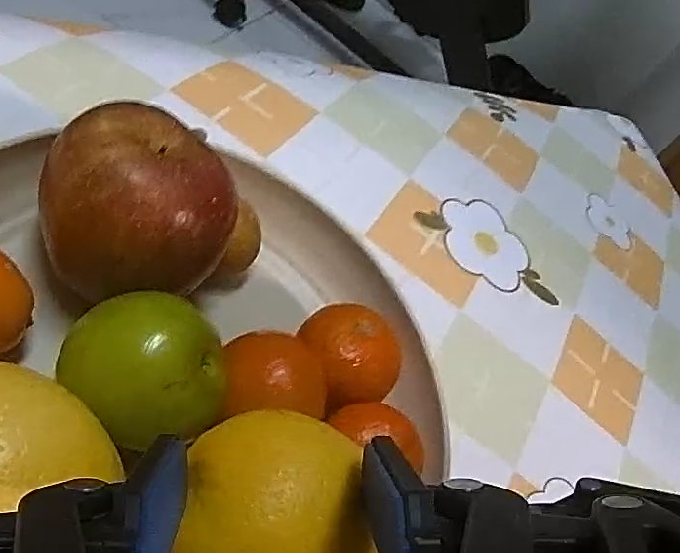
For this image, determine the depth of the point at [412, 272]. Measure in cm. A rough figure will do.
32cm
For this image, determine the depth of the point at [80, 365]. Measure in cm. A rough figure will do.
18cm
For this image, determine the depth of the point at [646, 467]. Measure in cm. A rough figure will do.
33cm
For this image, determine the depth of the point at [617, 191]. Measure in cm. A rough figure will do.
47cm
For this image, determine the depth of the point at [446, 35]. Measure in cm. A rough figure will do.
113cm
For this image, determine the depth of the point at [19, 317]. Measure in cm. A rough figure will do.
19cm
